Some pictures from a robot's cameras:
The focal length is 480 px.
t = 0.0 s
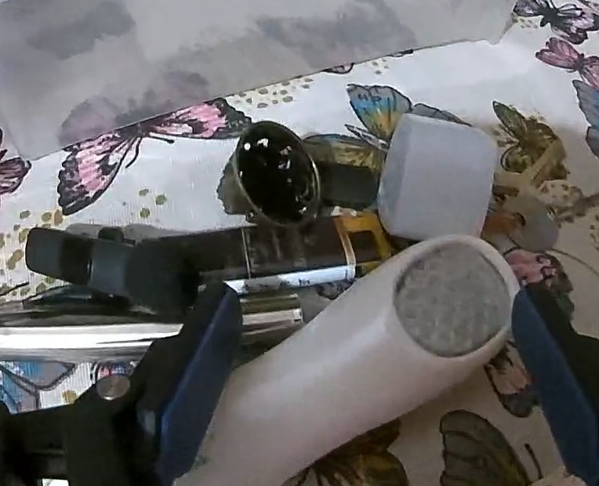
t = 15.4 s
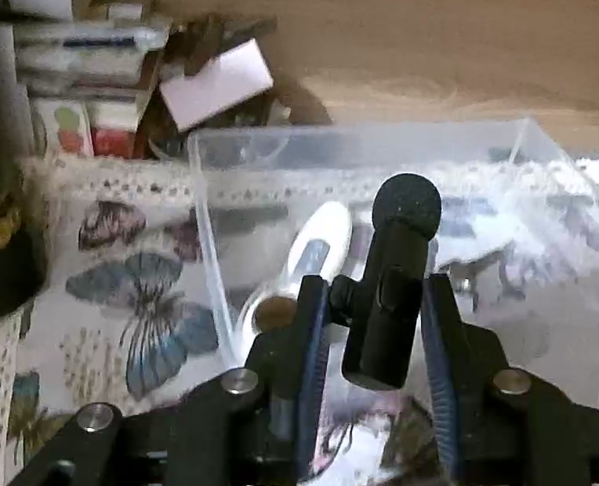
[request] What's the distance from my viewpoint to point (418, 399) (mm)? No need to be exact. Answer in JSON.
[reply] {"estimate_mm": 245}
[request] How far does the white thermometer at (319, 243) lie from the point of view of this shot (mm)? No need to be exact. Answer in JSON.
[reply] {"estimate_mm": 296}
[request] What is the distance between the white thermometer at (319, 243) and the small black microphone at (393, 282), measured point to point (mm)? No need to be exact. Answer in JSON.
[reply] {"estimate_mm": 178}
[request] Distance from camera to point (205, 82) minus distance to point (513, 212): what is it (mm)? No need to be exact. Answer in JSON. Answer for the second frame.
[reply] {"estimate_mm": -68}
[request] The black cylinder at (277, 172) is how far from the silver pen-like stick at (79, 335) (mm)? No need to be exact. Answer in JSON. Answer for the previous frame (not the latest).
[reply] {"estimate_mm": 77}
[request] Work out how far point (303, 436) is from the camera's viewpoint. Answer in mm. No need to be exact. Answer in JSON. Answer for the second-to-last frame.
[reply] {"estimate_mm": 104}
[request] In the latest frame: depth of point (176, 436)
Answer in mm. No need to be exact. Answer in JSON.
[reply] {"estimate_mm": 72}
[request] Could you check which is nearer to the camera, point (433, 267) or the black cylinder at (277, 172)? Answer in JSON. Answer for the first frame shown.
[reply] {"estimate": "point (433, 267)"}
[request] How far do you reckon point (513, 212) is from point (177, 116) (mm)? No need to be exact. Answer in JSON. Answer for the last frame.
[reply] {"estimate_mm": 270}
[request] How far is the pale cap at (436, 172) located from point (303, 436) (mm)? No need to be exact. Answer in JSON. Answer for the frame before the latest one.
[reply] {"estimate_mm": 82}
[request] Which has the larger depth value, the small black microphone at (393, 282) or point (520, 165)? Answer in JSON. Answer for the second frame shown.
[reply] {"estimate": "point (520, 165)"}
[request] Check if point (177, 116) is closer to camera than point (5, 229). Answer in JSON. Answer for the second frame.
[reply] {"estimate": false}
